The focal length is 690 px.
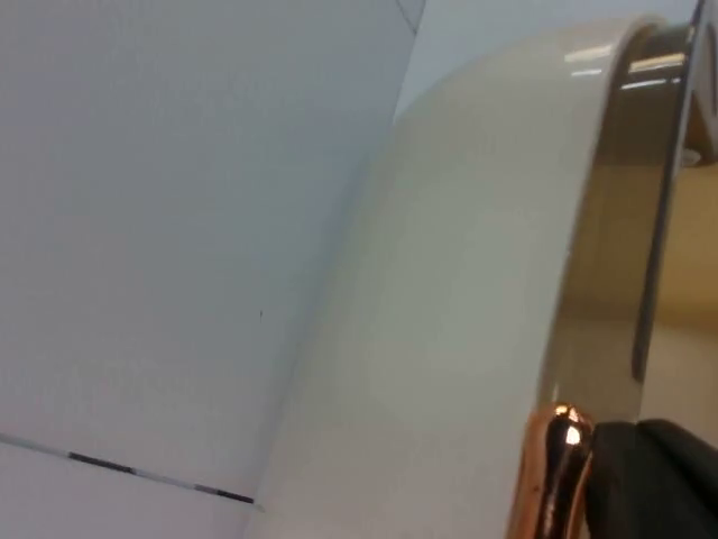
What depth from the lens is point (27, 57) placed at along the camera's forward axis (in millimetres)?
289

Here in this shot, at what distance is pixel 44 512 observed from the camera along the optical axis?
1.065ft

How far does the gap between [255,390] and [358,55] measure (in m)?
0.26

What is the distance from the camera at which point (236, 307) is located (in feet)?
1.36

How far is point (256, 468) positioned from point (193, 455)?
0.06m

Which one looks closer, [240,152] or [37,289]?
[37,289]

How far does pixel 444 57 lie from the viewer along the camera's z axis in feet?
1.82

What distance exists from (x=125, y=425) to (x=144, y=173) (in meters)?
0.13

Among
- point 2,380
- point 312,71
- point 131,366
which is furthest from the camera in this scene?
point 312,71

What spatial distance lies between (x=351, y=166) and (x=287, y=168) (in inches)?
3.26

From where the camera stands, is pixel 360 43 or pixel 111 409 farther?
pixel 360 43

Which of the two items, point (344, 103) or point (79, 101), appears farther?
point (344, 103)

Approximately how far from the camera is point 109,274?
335 mm

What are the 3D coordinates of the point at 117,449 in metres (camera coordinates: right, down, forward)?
(-0.127, 0.086, 0.357)

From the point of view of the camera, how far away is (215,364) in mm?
406

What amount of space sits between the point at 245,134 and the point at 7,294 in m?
0.17

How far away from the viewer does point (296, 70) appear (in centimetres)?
45.3

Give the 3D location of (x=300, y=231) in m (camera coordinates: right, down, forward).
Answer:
(-0.043, -0.034, 0.469)

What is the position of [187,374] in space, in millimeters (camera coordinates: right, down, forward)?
(-98, 52, 387)

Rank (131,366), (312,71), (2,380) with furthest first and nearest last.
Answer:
(312,71)
(131,366)
(2,380)

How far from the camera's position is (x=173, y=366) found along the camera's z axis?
0.38 meters

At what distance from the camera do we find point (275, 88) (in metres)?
0.43

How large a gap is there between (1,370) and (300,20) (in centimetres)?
28.3
